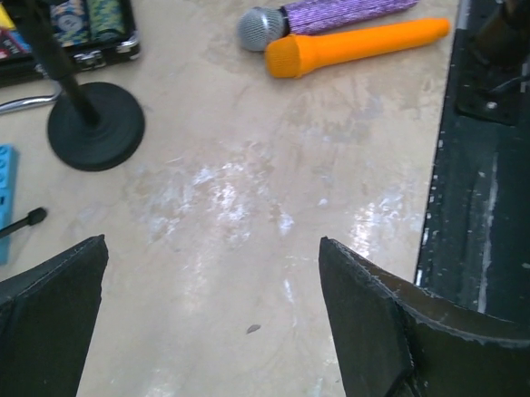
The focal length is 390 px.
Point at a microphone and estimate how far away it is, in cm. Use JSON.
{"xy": [308, 16], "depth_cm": 46.0}
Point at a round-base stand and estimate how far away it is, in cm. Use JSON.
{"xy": [92, 147], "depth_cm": 42.5}
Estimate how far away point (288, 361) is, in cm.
36.6
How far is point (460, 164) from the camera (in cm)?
43.4
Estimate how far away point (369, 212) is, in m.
0.418
